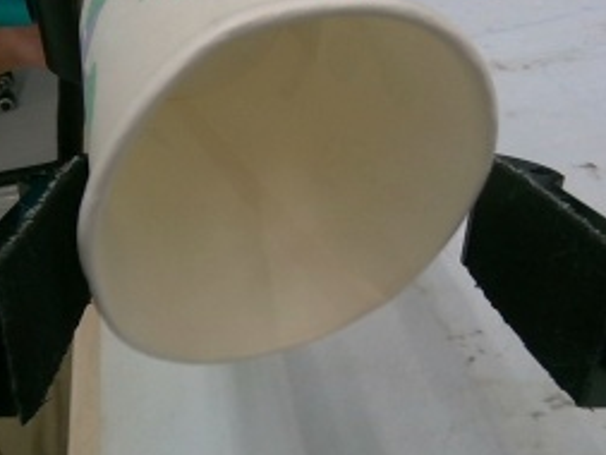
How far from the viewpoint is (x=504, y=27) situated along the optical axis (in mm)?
422

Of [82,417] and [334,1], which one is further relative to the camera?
[82,417]

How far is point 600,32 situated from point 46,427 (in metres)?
0.468

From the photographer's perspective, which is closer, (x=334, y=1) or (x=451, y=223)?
(x=334, y=1)

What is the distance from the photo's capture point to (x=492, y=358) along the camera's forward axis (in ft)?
0.681

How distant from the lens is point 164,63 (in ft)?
0.194

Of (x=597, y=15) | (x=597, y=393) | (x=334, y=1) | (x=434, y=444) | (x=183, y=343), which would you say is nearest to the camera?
(x=334, y=1)

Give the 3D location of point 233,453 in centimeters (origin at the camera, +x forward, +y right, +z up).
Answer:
(18.4, -2.5, -8.0)

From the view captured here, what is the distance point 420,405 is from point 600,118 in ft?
0.727

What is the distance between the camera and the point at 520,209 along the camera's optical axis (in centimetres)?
9.5

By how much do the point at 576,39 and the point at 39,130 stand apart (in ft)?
5.635

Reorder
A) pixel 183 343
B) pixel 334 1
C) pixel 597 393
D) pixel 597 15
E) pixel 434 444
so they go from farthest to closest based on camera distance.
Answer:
pixel 597 15
pixel 434 444
pixel 183 343
pixel 597 393
pixel 334 1

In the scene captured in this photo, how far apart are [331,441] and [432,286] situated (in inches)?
3.28

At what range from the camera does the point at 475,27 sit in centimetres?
42.7

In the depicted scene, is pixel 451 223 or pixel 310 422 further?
pixel 310 422

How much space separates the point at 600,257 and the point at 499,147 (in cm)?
24.4

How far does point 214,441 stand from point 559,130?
256mm

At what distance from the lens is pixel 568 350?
85mm

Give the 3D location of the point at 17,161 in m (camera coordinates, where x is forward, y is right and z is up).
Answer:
(1.562, -0.910, 0.211)

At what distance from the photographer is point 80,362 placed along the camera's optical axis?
21.4 centimetres

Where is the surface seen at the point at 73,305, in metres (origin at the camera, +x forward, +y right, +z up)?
(0.088, -0.040, -0.014)

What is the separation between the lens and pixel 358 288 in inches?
4.91

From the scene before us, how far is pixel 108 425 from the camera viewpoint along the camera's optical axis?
0.193 m
